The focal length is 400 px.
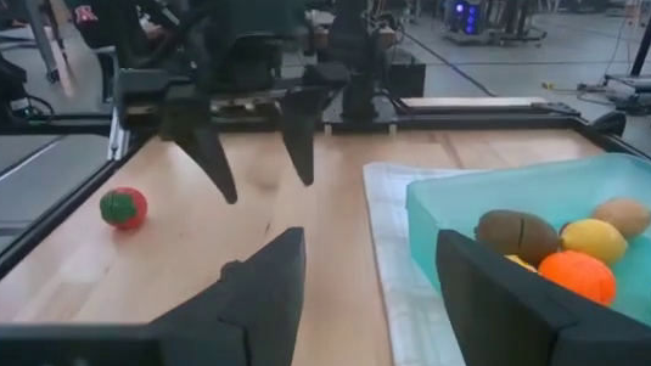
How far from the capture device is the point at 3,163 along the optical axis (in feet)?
8.311

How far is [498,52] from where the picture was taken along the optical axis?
15.202ft

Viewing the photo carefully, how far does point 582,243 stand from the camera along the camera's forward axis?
324 mm

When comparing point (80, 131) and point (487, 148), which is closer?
point (487, 148)

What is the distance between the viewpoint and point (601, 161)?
39.5 centimetres

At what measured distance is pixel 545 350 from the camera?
0.195ft

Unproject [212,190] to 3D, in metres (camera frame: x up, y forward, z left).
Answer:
(-0.009, 0.493, 0.141)

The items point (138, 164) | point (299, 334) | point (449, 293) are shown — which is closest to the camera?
point (449, 293)

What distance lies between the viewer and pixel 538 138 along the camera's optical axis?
62.4 cm

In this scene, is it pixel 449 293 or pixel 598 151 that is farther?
pixel 598 151

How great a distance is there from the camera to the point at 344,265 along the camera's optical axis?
0.360 m

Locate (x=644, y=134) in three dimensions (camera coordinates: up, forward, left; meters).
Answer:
(0.349, 2.741, -2.287)

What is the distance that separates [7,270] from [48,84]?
13.969ft

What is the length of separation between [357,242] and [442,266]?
0.963 ft

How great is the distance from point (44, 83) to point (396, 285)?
4.541 meters

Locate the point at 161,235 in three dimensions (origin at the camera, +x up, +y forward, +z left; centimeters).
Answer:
(-5.4, 40.9, 17.0)

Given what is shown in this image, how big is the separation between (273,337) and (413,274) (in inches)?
11.20

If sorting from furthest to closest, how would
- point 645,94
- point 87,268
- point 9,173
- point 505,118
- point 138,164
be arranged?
point 645,94 → point 9,173 → point 505,118 → point 138,164 → point 87,268

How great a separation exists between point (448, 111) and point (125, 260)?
56.1 centimetres

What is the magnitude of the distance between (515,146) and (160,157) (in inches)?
21.28

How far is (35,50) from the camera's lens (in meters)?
4.275

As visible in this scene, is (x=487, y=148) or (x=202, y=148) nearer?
(x=202, y=148)

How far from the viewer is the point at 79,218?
0.442m
